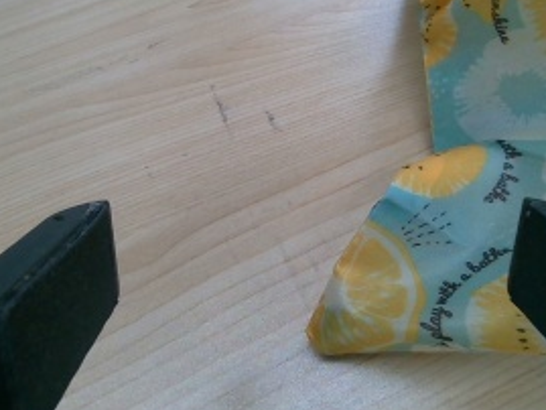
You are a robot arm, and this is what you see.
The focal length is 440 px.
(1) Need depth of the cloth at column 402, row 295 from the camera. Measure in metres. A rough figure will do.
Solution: 0.13m
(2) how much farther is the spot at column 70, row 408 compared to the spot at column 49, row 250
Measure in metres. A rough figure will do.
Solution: 0.08m
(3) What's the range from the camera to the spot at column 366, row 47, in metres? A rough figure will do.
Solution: 0.23m
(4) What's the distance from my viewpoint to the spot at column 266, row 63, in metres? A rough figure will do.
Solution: 0.24m
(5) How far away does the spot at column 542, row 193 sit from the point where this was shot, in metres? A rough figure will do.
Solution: 0.14m
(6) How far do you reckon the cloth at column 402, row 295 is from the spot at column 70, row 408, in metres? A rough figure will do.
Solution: 0.12m
